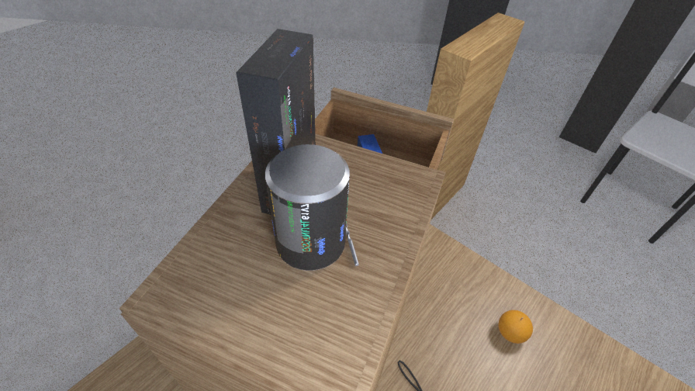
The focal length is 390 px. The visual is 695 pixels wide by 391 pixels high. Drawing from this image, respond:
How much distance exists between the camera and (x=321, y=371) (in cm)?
32.8

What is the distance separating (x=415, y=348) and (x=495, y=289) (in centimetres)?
25.7

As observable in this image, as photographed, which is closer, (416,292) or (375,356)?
(375,356)

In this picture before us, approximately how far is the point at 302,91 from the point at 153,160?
2.29 m

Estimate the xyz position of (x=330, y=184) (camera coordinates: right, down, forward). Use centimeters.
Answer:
(-1.4, -0.9, 32.6)

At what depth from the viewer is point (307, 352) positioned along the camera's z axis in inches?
13.32

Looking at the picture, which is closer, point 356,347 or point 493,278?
point 356,347

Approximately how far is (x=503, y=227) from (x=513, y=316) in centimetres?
138.1

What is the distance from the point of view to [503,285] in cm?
94.2

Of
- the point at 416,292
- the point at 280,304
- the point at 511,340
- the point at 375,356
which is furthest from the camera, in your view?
the point at 416,292

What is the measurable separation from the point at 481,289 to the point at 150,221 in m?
1.75

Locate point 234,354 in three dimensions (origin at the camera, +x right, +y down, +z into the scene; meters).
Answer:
(-0.097, 0.138, 0.334)

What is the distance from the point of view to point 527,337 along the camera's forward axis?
80.8 centimetres

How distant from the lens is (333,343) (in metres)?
0.34

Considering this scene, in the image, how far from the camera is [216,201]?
0.45 m

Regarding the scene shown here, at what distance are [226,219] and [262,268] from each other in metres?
0.08

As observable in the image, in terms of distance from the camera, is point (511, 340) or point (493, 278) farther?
point (493, 278)

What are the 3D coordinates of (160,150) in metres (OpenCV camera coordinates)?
(-1.169, -0.278, 2.416)

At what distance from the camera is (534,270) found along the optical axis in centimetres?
192.7

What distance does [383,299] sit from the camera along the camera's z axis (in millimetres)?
377

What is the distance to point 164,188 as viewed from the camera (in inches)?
86.50

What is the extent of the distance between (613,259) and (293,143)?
2.18m

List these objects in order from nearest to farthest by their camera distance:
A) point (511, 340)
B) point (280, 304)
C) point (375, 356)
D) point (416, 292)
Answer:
point (375, 356)
point (280, 304)
point (511, 340)
point (416, 292)
